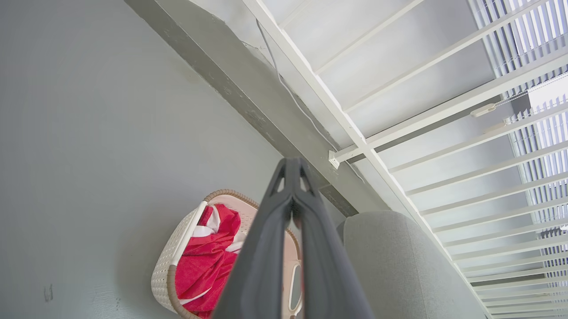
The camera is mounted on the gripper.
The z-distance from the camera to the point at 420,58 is 86 cm.
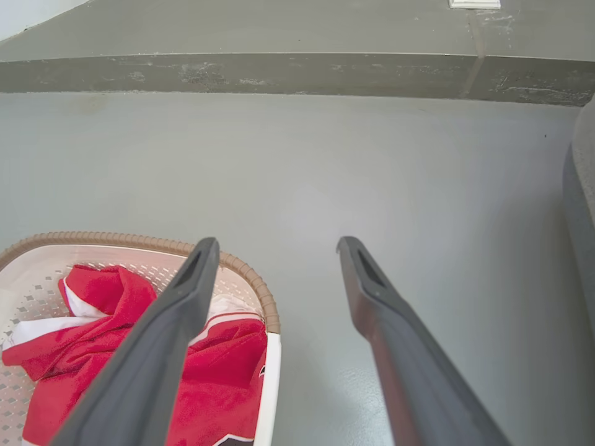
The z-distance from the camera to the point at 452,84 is 46 cm.
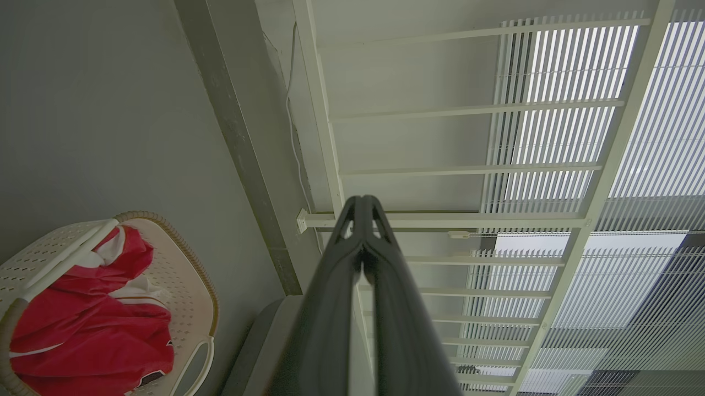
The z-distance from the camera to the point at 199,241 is 61 cm.
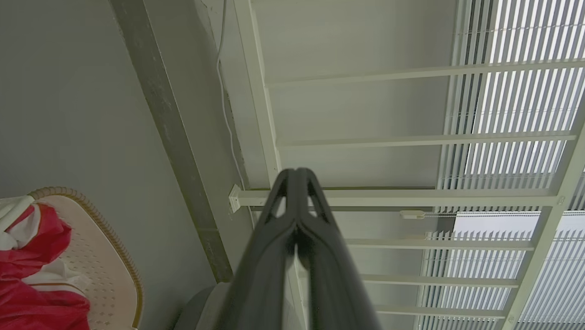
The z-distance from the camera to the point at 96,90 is 55 cm.
